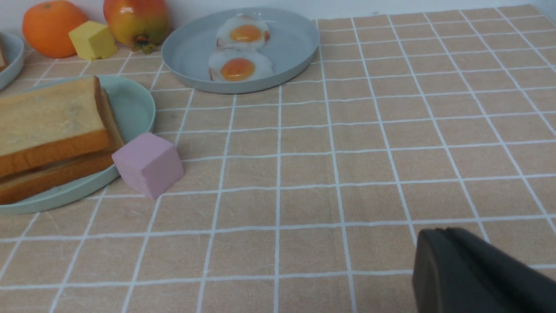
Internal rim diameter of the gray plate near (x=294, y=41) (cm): 17.9 cm
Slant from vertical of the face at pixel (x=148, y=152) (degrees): 89°
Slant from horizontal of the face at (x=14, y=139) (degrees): 5°
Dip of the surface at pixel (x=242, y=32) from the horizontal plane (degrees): 9°
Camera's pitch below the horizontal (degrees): 42°
